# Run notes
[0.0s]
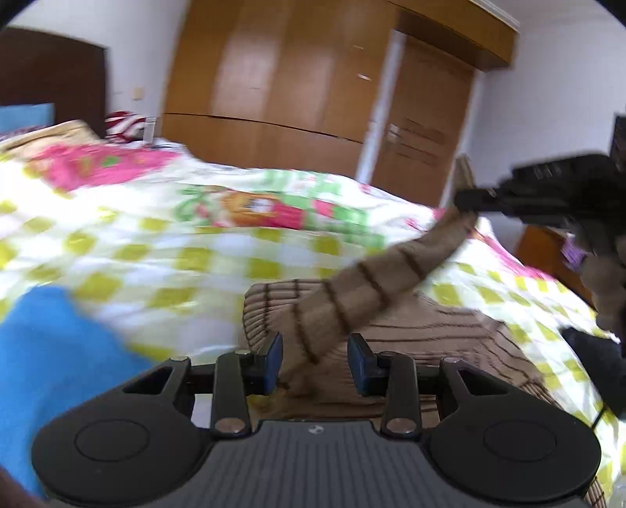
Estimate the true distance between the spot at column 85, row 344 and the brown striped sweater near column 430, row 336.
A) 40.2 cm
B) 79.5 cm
A
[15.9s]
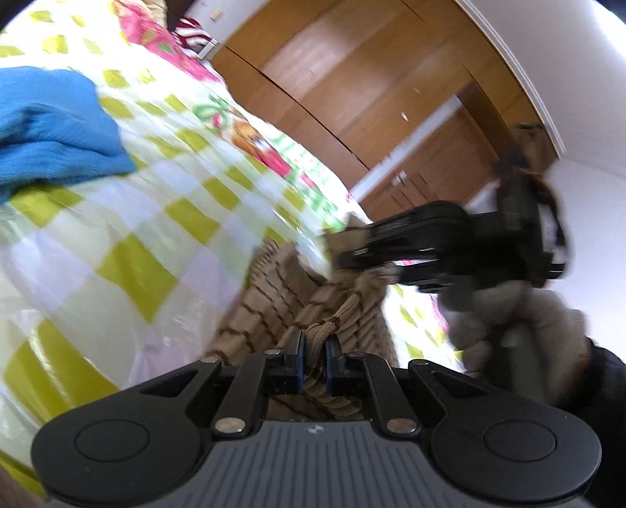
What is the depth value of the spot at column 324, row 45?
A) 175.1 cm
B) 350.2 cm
A
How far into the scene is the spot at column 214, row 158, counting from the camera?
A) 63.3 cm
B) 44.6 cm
B
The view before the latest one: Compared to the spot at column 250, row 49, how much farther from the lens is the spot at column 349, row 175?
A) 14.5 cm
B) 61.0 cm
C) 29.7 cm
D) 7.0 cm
B
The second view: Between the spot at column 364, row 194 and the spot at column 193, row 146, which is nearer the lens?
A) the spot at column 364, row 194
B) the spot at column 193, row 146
B
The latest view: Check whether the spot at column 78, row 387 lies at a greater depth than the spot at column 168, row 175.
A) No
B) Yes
A
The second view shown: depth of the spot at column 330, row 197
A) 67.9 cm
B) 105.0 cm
B
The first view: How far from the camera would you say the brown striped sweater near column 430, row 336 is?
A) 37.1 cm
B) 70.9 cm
A
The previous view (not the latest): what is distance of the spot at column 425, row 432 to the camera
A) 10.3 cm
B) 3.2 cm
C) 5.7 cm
C
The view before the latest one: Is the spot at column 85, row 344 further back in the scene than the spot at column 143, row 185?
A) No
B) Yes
A
